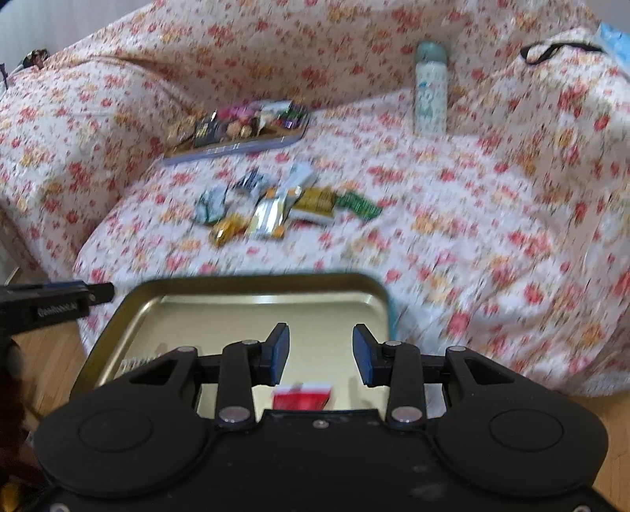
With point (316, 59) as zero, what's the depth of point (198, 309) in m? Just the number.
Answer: -0.214
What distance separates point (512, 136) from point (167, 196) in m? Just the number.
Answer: 0.594
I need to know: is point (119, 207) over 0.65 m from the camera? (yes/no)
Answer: No.
